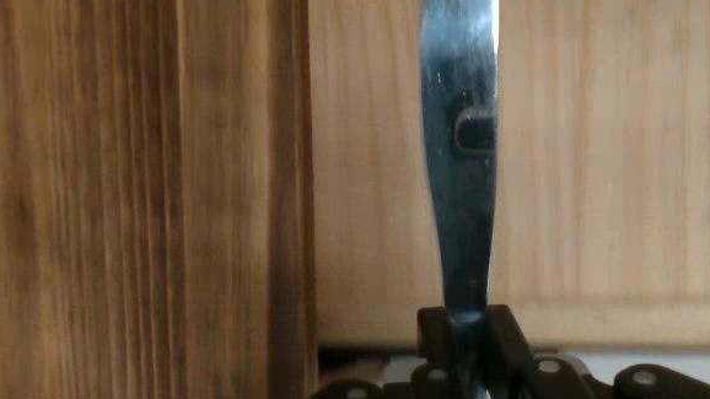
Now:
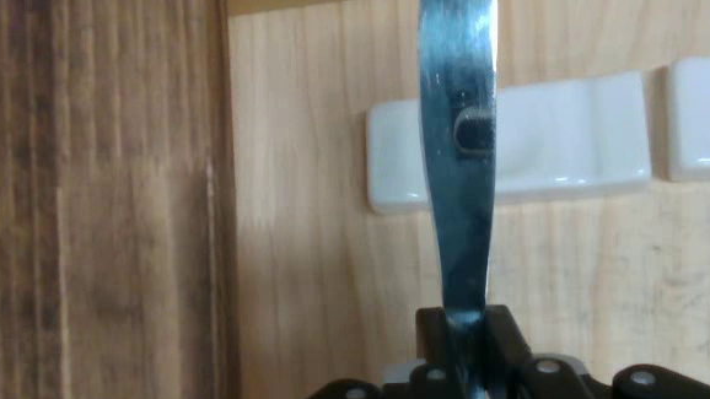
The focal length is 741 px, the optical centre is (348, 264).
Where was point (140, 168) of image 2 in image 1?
out of view
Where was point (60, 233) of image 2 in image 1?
out of view
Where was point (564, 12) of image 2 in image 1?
out of view
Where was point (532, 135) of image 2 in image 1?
out of view
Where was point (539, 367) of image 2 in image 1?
on the gripper
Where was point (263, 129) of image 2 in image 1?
out of view
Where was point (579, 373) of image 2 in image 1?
on the gripper
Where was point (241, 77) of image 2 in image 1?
out of view
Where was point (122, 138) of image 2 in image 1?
out of view
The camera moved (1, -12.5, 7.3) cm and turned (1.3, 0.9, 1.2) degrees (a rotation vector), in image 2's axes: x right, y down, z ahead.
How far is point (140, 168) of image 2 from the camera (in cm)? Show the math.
In image 1: out of view, so can't triangulate
Depth ≈ 21.6 cm
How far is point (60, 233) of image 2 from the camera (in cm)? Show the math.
In image 1: out of view, so can't triangulate
Depth ≈ 22.1 cm
